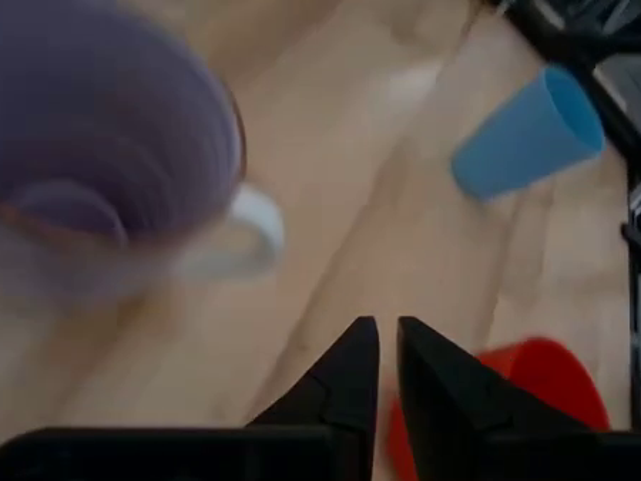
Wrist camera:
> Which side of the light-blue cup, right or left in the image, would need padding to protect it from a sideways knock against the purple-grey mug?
Left
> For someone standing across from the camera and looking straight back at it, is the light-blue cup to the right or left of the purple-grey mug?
Left
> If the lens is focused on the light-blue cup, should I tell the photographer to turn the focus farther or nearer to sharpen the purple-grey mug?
Nearer
